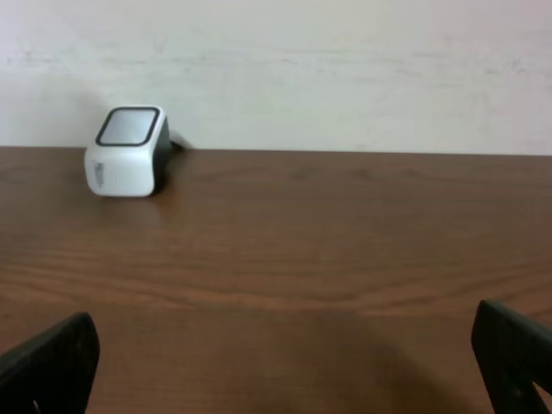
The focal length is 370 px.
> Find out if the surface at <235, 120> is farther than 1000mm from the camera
nope
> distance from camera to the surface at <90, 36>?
532mm
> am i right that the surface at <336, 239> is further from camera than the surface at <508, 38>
nope
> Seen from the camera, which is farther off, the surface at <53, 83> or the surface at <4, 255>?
the surface at <53, 83>
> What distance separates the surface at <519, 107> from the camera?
548mm
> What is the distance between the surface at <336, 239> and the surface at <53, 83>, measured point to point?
495mm
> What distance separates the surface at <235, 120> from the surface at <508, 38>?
401mm
